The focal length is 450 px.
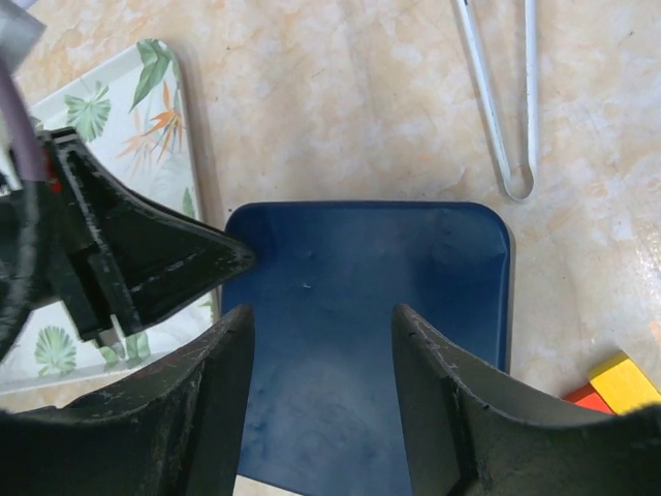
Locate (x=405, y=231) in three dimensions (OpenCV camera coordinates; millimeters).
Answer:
(43, -9, 258)

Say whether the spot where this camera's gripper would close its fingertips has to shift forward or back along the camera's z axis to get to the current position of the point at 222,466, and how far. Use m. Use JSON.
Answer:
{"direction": "back", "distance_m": 0.047}

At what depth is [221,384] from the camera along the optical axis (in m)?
0.100

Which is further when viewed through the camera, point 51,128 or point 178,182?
point 51,128

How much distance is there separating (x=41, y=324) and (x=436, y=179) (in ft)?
1.502

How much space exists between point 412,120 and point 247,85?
0.520 feet

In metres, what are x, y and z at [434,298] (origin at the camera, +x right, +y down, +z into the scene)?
(0.058, 0.028, 0.250)

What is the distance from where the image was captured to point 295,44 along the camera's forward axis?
375 millimetres

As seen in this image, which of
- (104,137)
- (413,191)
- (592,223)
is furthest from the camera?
(104,137)

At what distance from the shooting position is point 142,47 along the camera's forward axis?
1.456 feet

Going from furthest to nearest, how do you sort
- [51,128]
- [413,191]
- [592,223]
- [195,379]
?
1. [51,128]
2. [413,191]
3. [592,223]
4. [195,379]

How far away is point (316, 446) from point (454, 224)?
0.160 metres

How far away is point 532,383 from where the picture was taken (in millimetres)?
283

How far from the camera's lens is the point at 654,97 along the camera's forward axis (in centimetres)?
26.1

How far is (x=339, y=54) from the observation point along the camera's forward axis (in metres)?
0.357

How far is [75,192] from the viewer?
0.197 m

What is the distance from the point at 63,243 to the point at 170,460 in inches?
6.52

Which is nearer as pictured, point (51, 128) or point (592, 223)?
point (592, 223)

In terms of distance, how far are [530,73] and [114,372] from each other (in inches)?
17.62

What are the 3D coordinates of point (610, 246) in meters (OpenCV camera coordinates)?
(0.171, -0.001, 0.268)

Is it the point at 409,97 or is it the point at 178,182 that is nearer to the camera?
the point at 409,97

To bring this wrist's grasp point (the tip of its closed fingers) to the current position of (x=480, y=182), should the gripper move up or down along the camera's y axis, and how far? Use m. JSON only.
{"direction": "up", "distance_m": 0.066}

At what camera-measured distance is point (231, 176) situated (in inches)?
15.68

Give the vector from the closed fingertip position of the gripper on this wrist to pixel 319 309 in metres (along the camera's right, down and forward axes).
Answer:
(-0.004, 0.017, 0.129)

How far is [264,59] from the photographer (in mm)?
389

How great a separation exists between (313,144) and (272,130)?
43 millimetres

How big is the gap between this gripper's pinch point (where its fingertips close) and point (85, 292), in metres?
0.125
